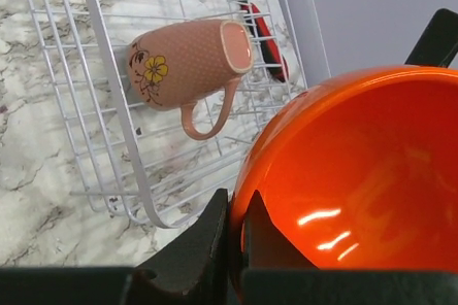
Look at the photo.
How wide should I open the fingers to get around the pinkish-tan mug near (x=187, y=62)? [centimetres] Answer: Probably around 10.7 cm.
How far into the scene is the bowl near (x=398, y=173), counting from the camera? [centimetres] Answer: The depth is 17.7 cm.
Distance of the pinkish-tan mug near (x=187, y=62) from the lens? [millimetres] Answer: Approximately 358 mm.
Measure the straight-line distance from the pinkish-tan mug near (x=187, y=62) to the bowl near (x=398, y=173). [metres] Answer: Best guess: 0.236 m.
